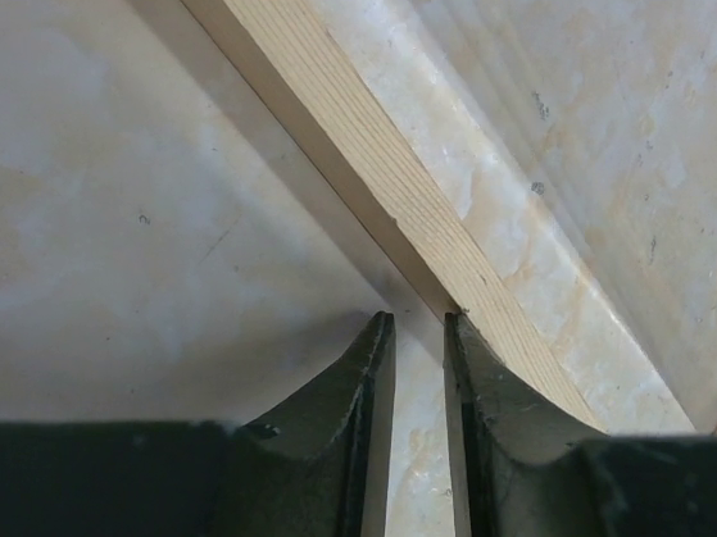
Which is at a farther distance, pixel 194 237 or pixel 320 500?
pixel 194 237

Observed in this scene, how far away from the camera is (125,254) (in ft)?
0.404

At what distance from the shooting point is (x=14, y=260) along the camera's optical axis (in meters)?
0.115

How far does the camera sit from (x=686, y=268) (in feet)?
0.718

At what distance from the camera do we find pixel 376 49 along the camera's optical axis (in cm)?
14.1

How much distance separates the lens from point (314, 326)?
0.479ft

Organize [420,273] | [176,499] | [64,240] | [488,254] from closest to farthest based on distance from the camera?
[176,499] < [64,240] < [420,273] < [488,254]

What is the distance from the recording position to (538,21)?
162 mm

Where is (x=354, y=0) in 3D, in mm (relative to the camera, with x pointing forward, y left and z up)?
(136, 1, 66)

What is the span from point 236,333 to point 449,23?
0.100 m

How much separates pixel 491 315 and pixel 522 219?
0.136ft

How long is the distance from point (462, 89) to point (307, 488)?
13.2cm

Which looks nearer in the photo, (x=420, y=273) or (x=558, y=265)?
(x=420, y=273)

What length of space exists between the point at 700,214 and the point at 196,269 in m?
0.201

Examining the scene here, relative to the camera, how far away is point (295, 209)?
0.454 ft

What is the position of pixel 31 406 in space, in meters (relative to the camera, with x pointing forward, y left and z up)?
(0.121, 0.066, -0.028)

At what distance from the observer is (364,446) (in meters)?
0.069

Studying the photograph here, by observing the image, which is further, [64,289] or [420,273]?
[420,273]

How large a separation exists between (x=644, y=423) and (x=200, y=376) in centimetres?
18.5

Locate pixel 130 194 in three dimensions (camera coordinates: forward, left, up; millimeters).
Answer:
(122, 47, 16)

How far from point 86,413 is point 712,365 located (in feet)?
0.822

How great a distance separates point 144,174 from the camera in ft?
0.401

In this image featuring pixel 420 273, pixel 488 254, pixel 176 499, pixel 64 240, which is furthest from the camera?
pixel 488 254
